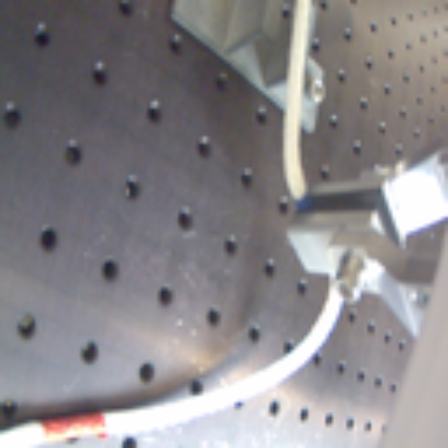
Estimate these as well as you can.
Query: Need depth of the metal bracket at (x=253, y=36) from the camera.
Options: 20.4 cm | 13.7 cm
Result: 13.7 cm
